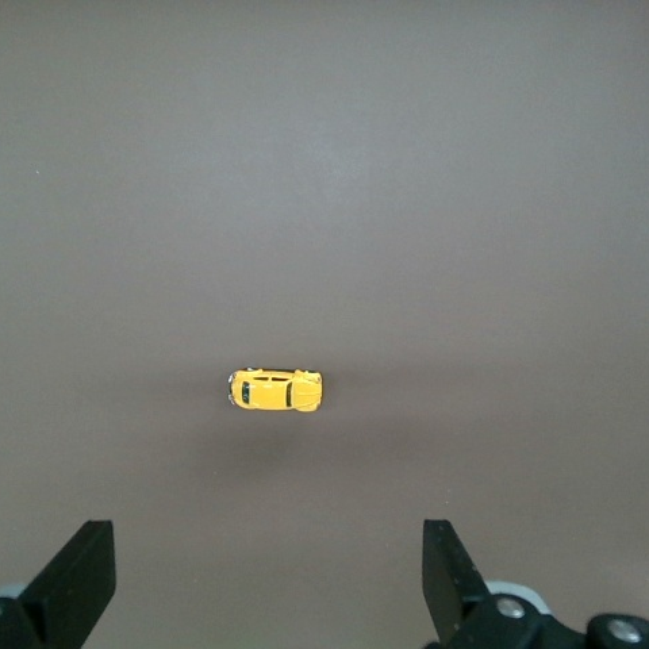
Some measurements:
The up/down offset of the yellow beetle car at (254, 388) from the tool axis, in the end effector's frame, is 0.042 m down.
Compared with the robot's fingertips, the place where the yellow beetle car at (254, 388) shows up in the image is higher.
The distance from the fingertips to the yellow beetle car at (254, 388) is 0.434 m.
